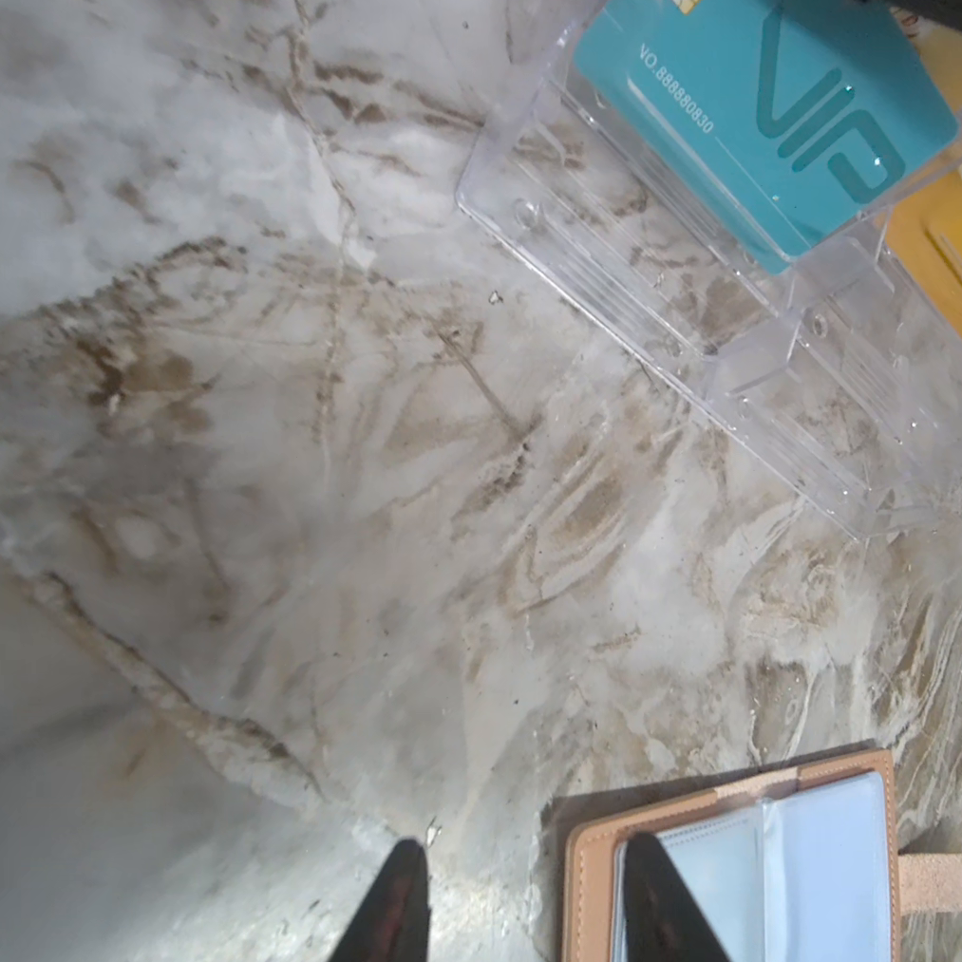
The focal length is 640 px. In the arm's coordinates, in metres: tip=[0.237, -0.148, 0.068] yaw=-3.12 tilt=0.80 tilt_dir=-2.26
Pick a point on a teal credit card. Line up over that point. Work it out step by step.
Teal credit card: at (768, 79)
Going straight down, the gripper lands at: (369, 785)
Error right in the picture ≈ 0.076 m
Error up in the picture ≈ 0.156 m
Picture right, in the arm's axes = (cos(yaw), sin(yaw)) = (cos(-3.12), sin(-3.12)) = (-1.000, -0.022)
Picture up, in the arm's axes = (-sin(yaw), cos(yaw)) = (0.022, -1.000)
Move = error right · picture right + error up · picture up = 0.076 · (-1.000, -0.022) + 0.156 · (0.022, -1.000) = (-0.073, -0.158) m
Goal = tip + move = (0.237, -0.148) + (-0.073, -0.158) = (0.164, -0.306) m
Length of the move = √((-0.073)² + (-0.158)²) = 0.174 m
Lined up already (within 0.02 m)? 0.174 ≥ 0.02, so no
